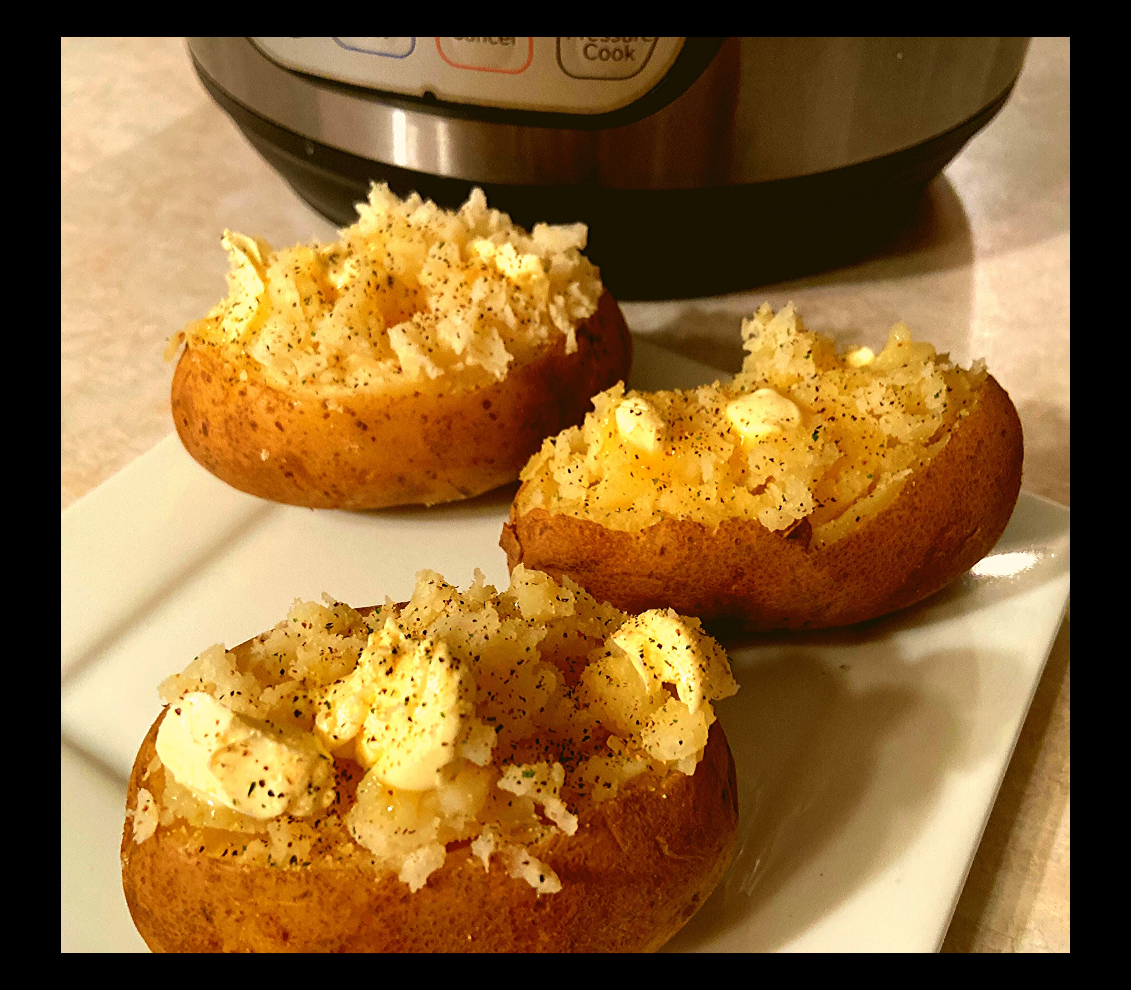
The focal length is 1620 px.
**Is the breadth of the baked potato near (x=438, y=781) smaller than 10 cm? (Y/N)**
Y

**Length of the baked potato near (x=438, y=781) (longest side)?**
close to 11.2 cm

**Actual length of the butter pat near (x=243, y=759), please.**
Roughly 3.3 cm.

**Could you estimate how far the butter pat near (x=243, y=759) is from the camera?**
28.7 cm.

